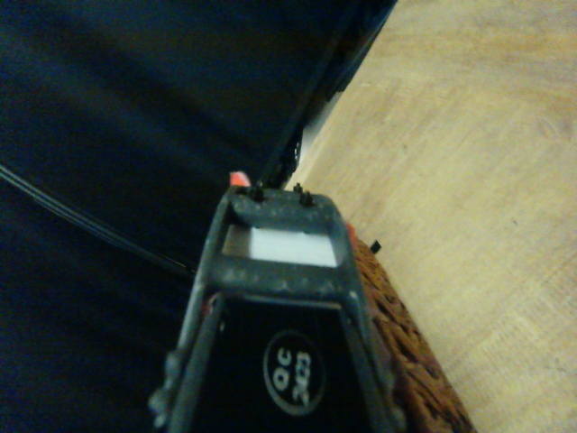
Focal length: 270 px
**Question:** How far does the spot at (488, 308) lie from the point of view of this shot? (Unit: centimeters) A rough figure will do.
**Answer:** ~18 centimeters

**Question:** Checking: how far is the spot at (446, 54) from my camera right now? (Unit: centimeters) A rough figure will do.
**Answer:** ~30 centimeters

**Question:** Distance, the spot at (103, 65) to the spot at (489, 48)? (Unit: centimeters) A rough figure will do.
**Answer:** ~52 centimeters

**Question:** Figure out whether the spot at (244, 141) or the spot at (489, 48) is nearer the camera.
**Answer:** The spot at (489, 48)

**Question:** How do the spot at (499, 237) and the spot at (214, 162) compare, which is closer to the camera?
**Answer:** The spot at (499, 237)

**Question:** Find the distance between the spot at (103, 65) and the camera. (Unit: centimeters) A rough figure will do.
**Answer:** ~45 centimeters

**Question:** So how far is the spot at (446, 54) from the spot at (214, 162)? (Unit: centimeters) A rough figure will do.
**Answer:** ~39 centimeters

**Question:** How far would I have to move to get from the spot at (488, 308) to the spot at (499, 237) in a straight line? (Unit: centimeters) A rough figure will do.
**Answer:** ~5 centimeters

